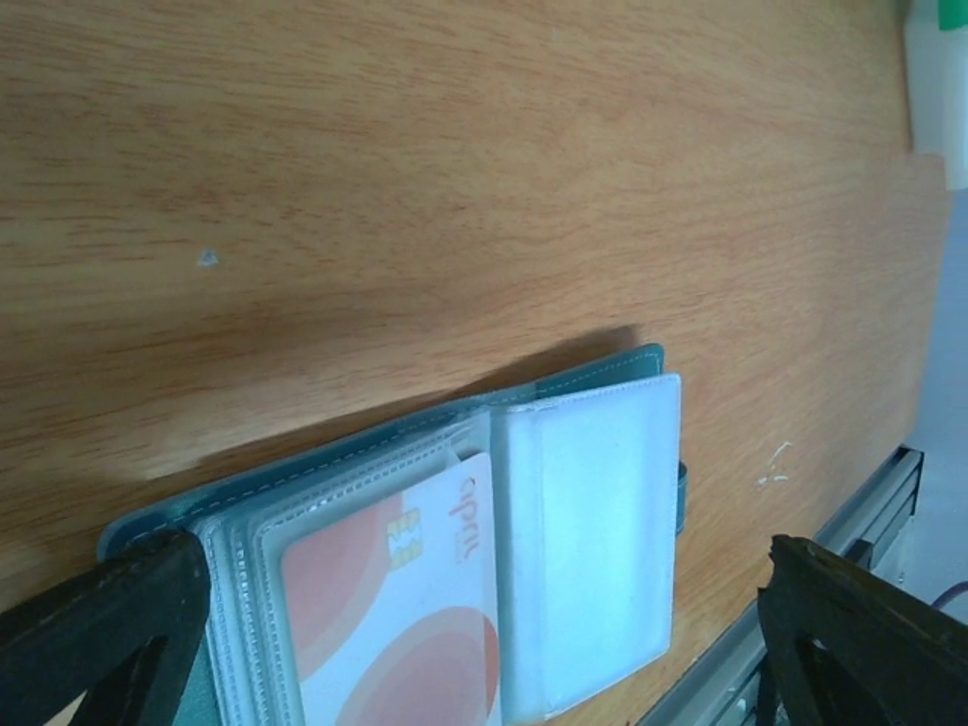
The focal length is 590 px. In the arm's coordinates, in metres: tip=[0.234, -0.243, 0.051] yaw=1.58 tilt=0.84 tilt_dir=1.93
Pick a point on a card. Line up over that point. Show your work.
Card: pixel (401, 605)
Going straight down, the gripper lands at: (377, 511)
Gap right in the picture ≈ 0.005 m
Gap up in the picture ≈ -0.023 m
Picture right, in the arm's axes = (cos(yaw), sin(yaw)) = (cos(1.58), sin(1.58)) = (-0.009, 1.000)
Picture up, in the arm's axes = (-sin(yaw), cos(yaw)) = (-1.000, -0.009)
Move = gap right × picture right + gap up × picture up = 0.005 × (-0.009, 1.000) + (-0.023) × (-1.000, -0.009) = (0.023, 0.005) m
Target = tip + move = (0.234, -0.243) + (0.023, 0.005) = (0.257, -0.238) m
Length of the move = √(0.023² + 0.005²) = 0.024 m
Lined up to begin with (within 0.02 m)? 0.024 ≥ 0.02, so no
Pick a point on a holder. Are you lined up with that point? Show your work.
Holder: pixel (598, 530)
Going straight down, the gripper lands at: (377, 511)
Gap right in the picture ≈ 0.069 m
Gap up in the picture ≈ -0.027 m
Picture right, in the arm's axes = (cos(yaw), sin(yaw)) = (cos(1.58), sin(1.58)) = (-0.009, 1.000)
Picture up, in the arm's axes = (-sin(yaw), cos(yaw)) = (-1.000, -0.009)
Move = gap right × picture right + gap up × picture up = 0.069 × (-0.009, 1.000) + (-0.027) × (-1.000, -0.009) = (0.026, 0.069) m
Target = tip + move = (0.234, -0.243) + (0.026, 0.069) = (0.260, -0.174) m
Length of the move = √(0.026² + 0.069²) = 0.074 m
Lined up (within 0.02 m)? 0.074 ≥ 0.02, so no
